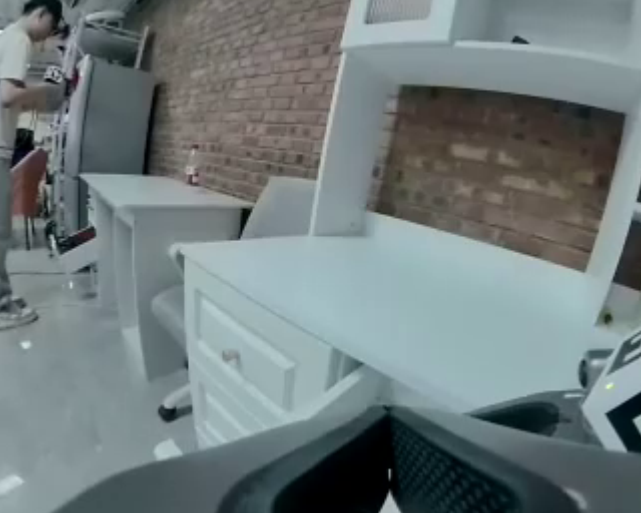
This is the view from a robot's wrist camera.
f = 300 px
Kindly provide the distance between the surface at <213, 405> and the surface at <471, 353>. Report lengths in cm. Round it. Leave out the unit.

55

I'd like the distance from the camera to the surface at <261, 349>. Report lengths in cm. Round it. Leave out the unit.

46

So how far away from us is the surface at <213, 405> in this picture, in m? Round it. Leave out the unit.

0.62

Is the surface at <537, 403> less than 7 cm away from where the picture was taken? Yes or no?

no

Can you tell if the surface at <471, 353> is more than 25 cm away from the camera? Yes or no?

yes

